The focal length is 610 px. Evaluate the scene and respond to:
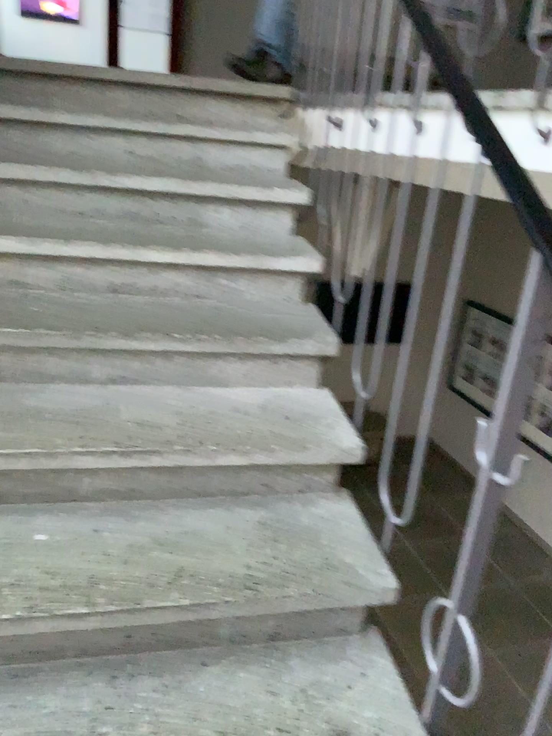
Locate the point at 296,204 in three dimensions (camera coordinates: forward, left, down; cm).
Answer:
(219, -8, -56)

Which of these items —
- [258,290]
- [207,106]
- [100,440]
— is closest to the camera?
[100,440]

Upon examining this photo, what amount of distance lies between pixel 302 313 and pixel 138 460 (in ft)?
2.31

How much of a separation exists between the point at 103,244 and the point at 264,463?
91 centimetres

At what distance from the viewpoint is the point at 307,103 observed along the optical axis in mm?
2254

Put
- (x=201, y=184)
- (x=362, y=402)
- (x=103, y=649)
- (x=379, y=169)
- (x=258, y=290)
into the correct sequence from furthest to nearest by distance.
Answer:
(x=379, y=169) > (x=201, y=184) > (x=258, y=290) > (x=362, y=402) > (x=103, y=649)

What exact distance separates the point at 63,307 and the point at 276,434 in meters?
0.69

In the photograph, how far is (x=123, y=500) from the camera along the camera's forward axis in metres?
1.43

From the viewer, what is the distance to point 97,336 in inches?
62.8

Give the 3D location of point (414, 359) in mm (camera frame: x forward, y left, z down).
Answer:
(1352, -307, -1)

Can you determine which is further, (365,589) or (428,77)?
(428,77)

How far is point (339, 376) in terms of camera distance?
1.70m

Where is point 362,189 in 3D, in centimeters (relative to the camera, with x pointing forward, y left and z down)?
(417, -59, -116)

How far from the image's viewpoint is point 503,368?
35.9 inches

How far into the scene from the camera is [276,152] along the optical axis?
2342mm

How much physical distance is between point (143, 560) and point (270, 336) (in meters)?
0.71

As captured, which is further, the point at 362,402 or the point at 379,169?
the point at 379,169

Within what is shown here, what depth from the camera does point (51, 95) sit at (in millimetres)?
2418

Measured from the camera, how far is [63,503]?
140 centimetres

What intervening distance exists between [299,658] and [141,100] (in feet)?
7.03

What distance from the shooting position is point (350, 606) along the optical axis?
1267 millimetres

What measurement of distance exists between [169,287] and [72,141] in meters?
0.82

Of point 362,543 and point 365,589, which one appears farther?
point 362,543
